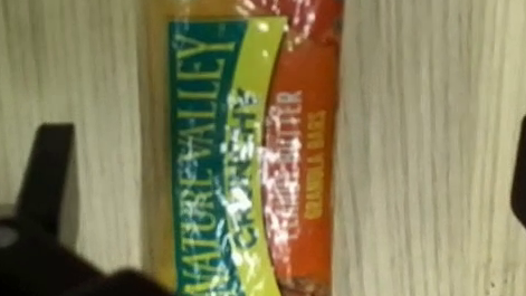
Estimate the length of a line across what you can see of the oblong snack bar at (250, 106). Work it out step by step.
Real span: about 4.1 cm
Endpoints: (144, 101), (335, 111)
Span in the image = sqrt((335 - 144)^2 + (111 - 101)^2) = 191 px
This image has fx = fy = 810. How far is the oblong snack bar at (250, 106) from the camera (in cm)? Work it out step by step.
Depth = focal length * real span / span in the image = 810 * 4.1 / 191 = 17.4 cm
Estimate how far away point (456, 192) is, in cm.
21.3
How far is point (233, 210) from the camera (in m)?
0.177
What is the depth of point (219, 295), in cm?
18.2
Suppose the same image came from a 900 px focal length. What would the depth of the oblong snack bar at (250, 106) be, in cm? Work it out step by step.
Depth = focal length * real span / span in the image = 900 * 4.1 / 191 = 19.3 cm
